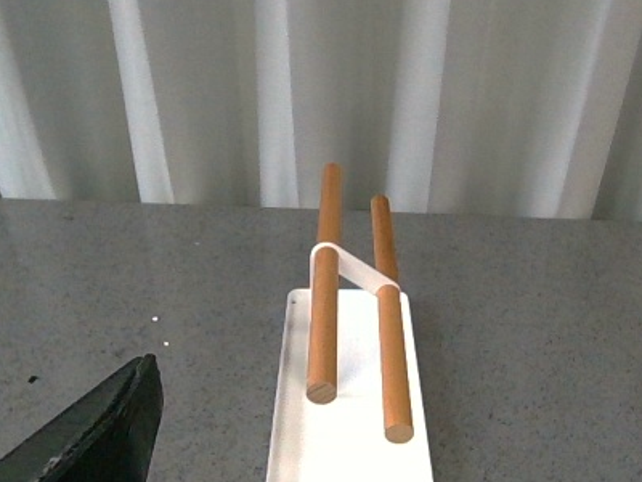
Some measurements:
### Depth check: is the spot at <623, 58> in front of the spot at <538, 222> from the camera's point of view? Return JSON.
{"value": true}

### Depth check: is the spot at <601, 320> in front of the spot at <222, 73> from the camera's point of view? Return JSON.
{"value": true}

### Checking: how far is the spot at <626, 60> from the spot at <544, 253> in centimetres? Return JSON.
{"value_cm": 21.1}

